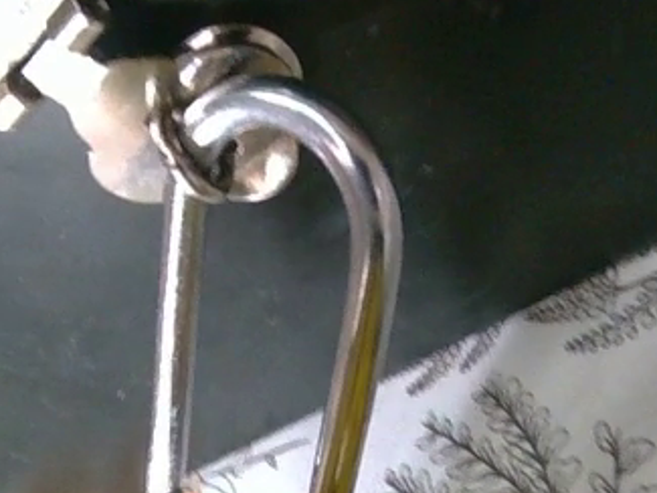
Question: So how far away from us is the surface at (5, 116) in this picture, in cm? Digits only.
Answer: 8.0

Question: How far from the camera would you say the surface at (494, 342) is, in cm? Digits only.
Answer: 11.1

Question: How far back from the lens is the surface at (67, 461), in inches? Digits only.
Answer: 5.5

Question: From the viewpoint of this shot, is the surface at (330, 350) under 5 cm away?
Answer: No

